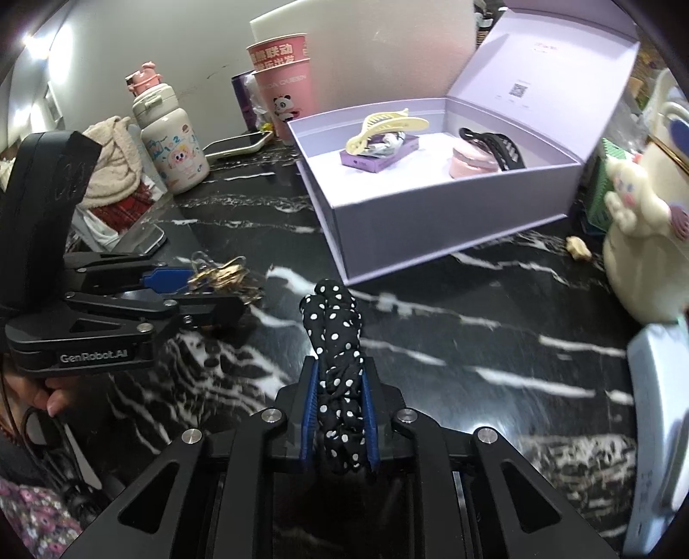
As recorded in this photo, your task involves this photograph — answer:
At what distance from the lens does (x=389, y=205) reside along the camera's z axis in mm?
131

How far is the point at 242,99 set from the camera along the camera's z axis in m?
0.420

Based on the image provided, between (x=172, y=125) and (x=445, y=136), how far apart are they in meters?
0.381

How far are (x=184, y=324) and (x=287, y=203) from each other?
164 mm

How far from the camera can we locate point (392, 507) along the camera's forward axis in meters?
0.087

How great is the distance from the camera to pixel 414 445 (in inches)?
2.60

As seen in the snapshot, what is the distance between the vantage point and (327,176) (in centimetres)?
26.2

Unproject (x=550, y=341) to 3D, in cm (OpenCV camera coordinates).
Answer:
(12.4, 2.8, 11.7)

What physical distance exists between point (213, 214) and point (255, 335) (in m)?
0.184

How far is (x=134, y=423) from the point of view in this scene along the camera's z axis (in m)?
0.126

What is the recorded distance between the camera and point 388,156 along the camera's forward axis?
24.5cm

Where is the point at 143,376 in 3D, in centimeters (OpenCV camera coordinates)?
(-14.5, 6.1, 15.0)

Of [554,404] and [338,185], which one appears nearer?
[554,404]

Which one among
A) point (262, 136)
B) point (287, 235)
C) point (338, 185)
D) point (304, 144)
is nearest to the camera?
point (287, 235)

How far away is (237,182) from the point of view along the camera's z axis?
0.309m

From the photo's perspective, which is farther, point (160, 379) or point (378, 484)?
point (160, 379)

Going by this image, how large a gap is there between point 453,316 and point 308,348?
0.085 meters
